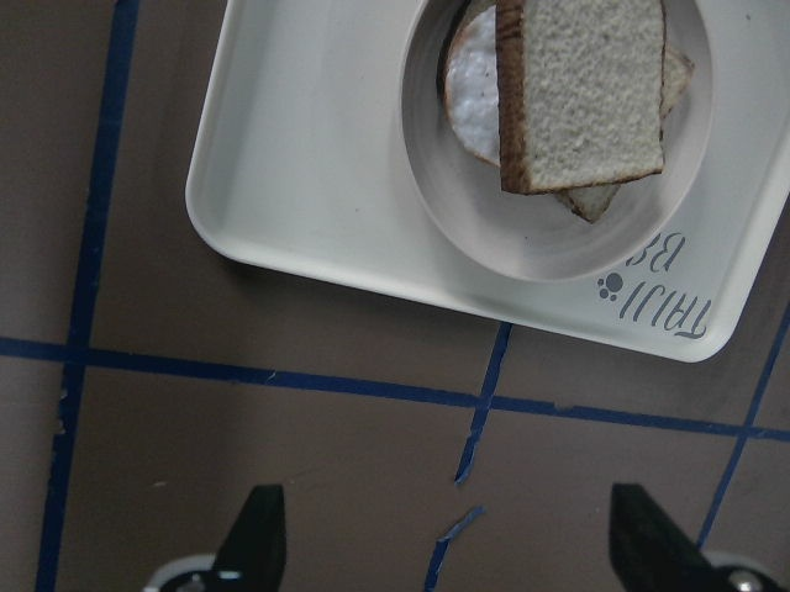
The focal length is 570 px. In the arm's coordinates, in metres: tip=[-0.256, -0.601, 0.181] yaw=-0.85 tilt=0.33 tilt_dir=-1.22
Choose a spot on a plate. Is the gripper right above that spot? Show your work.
Plate: at (525, 237)
Spot straight below the gripper: (323, 330)
Offset right in the picture ≈ 0.127 m
Offset up in the picture ≈ 0.047 m
Picture right, in the arm's axes = (cos(yaw), sin(yaw)) = (cos(-0.85), sin(-0.85)) = (0.660, -0.751)
Picture up, in the arm's axes = (-sin(yaw), cos(yaw)) = (0.751, 0.660)
Move = offset right × picture right + offset up × picture up = 0.127 × (0.660, -0.751) + 0.047 × (0.751, 0.660) = (0.119, -0.064) m
New position = tip + move = (-0.256, -0.601) + (0.119, -0.064) = (-0.137, -0.665) m
Length of the move = √(0.119² + (-0.064)²) = 0.135 m
Lined up (within 0.02 m)? 0.135 ≥ 0.02, so no
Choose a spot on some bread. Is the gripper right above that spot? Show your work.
Bread: at (580, 62)
Spot straight below the gripper: (323, 330)
Offset right in the picture ≈ 0.121 m
Offset up in the picture ≈ 0.140 m
Picture right, in the arm's axes = (cos(yaw), sin(yaw)) = (cos(-0.85), sin(-0.85)) = (0.660, -0.751)
Picture up, in the arm's axes = (-sin(yaw), cos(yaw)) = (0.751, 0.660)
Move = offset right × picture right + offset up × picture up = 0.121 × (0.660, -0.751) + 0.140 × (0.751, 0.660) = (0.185, 0.002) m
New position = tip + move = (-0.256, -0.601) + (0.185, 0.002) = (-0.071, -0.599) m
Length of the move = √(0.185² + 0.002²) = 0.185 m
Lined up (within 0.02 m)? 0.185 ≥ 0.02, so no
